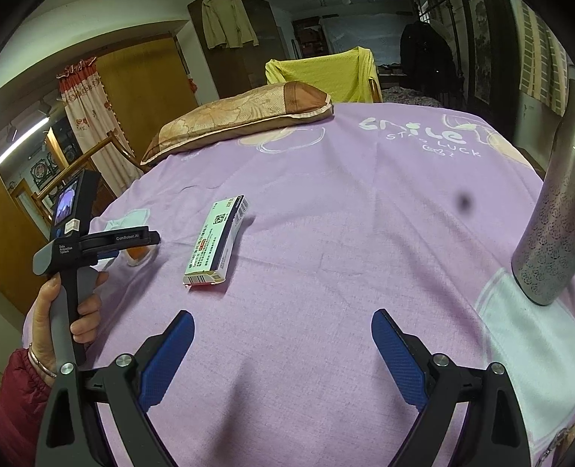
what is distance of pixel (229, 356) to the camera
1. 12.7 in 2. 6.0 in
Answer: 2
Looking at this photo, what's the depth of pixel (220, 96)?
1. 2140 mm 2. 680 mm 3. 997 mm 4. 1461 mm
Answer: 1
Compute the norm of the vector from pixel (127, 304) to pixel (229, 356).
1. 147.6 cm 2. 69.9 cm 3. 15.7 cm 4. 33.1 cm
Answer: 3
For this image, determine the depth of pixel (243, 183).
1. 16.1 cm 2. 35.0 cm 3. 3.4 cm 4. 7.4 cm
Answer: 2
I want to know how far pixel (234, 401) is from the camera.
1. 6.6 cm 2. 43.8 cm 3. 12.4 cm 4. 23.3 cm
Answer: 3
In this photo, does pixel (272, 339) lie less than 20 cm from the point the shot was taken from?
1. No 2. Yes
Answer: 2
